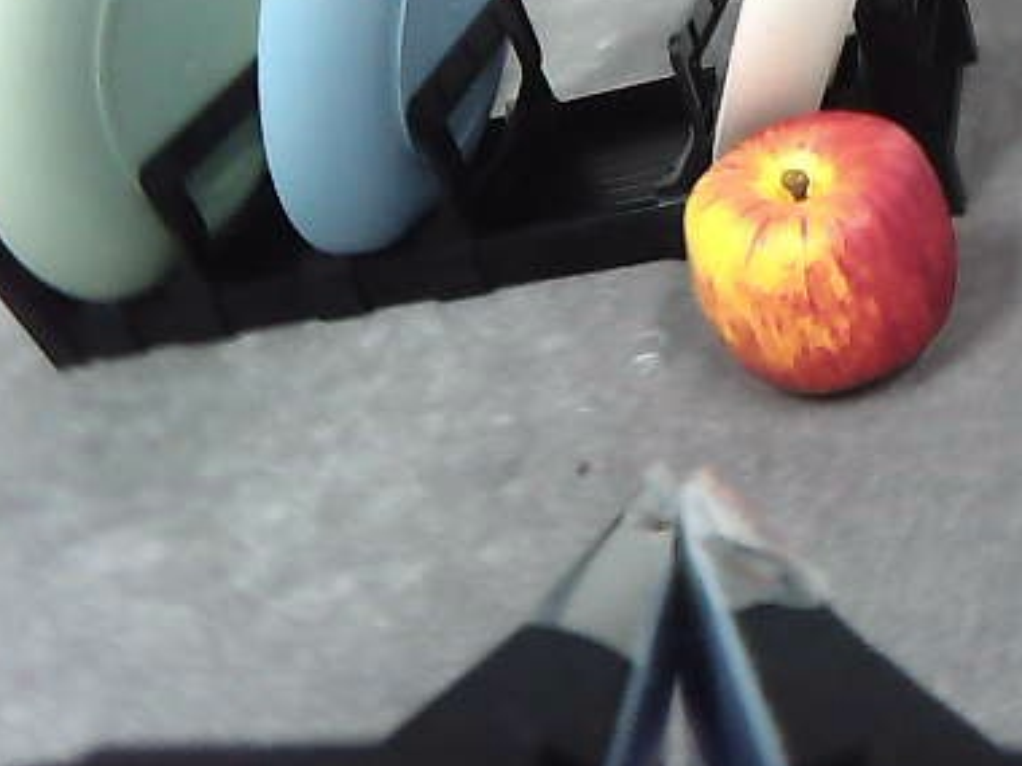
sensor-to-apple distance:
29.5cm.
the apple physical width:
6.8cm.
